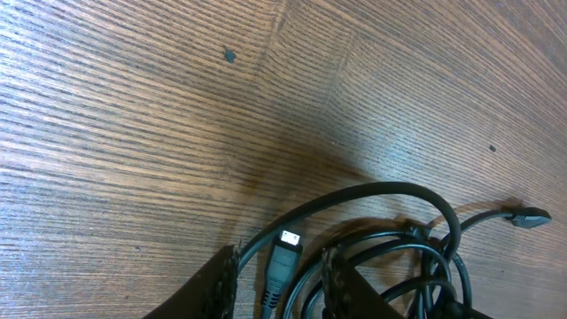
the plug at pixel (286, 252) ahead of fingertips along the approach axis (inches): 1.4
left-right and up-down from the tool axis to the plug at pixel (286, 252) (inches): right by 0.1, then down by 1.2
